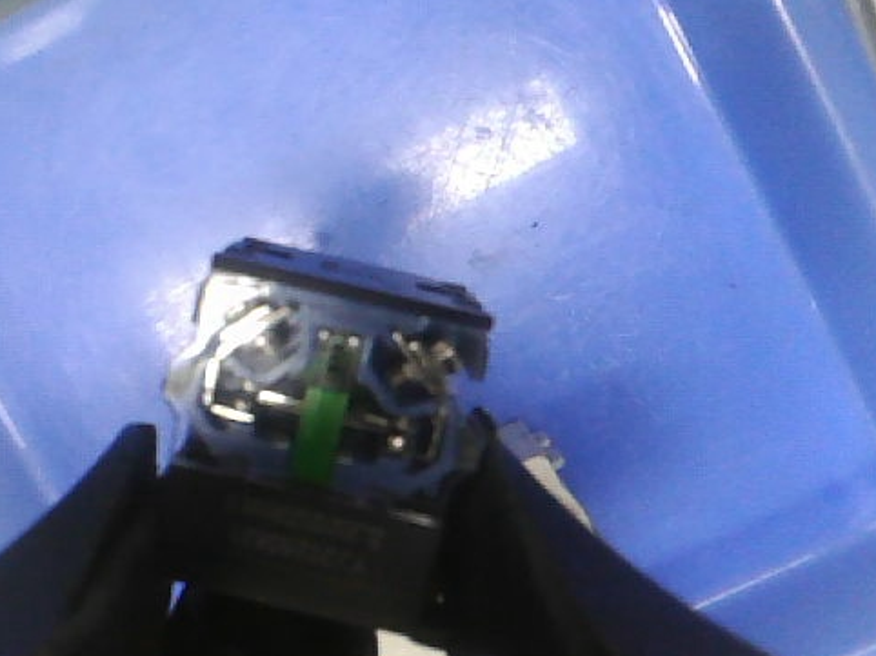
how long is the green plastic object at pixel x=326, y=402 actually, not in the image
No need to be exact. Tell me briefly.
Somewhere around 2 cm.

